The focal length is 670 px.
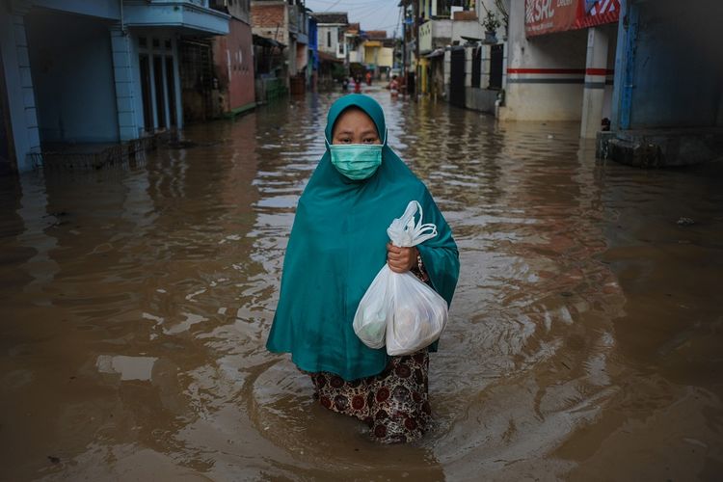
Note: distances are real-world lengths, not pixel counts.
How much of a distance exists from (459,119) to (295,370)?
19023 mm

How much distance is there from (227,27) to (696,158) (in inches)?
507

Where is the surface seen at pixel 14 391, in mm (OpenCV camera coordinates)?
(-1804, 785, 3502)

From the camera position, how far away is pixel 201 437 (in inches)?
122

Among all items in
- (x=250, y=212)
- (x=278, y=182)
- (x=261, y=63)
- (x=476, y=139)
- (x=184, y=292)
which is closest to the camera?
(x=184, y=292)

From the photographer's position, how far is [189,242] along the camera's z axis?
6.42m

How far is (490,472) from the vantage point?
2811 millimetres

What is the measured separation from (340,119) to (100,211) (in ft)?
18.4

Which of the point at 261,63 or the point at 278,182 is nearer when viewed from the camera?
the point at 278,182

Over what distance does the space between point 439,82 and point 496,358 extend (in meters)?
32.3

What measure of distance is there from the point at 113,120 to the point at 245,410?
12.5 m

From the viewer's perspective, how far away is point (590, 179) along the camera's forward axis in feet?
32.0

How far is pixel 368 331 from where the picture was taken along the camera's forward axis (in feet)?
8.79

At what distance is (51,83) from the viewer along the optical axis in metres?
14.0

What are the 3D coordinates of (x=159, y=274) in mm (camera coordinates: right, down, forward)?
(-1631, 269, 5434)

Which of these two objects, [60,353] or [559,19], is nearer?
[60,353]

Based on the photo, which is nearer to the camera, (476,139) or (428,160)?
(428,160)

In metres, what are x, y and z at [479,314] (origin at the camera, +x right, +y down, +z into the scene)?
(0.81, 0.51, 4.64)

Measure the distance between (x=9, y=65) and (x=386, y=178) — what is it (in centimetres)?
907

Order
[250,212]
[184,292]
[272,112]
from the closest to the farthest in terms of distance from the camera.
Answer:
1. [184,292]
2. [250,212]
3. [272,112]

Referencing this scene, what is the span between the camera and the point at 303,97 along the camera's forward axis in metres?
37.4

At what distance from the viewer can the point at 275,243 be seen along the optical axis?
6.41 meters

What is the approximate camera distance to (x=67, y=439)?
10.1 feet
